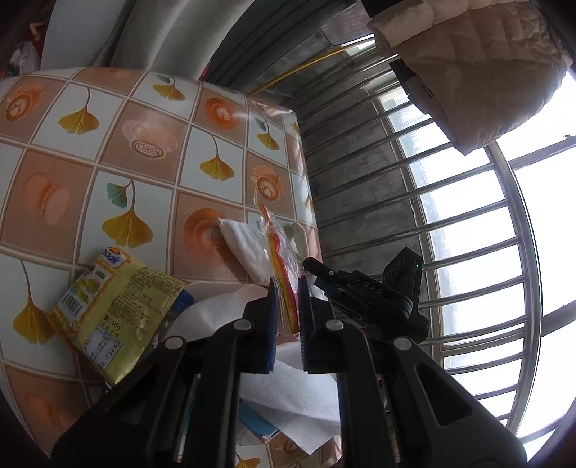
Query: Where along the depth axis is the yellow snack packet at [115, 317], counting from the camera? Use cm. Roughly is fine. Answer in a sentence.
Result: The yellow snack packet at [115, 317] lies at roughly 10 cm from the camera.
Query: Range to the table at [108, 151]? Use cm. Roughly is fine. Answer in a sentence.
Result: The photo places the table at [108, 151] at a depth of 16 cm.
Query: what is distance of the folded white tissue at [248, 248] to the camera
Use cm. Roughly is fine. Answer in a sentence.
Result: The folded white tissue at [248, 248] lies at roughly 25 cm from the camera.
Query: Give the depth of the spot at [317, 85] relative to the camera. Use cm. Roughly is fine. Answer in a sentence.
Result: Looking through the camera, the spot at [317, 85] is about 123 cm away.
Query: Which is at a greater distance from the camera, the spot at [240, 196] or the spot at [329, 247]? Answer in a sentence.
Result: Of the spot at [240, 196] and the spot at [329, 247], the one sitting further away is the spot at [329, 247].
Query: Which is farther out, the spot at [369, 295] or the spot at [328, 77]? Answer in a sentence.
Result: Of the spot at [369, 295] and the spot at [328, 77], the more remote from the camera is the spot at [328, 77].
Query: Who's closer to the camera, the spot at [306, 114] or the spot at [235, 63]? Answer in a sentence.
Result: Of the spot at [306, 114] and the spot at [235, 63], the lower depth value goes to the spot at [235, 63].
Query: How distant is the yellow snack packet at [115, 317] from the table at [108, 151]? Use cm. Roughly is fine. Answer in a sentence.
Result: The table at [108, 151] and the yellow snack packet at [115, 317] sit about 16 cm from each other.
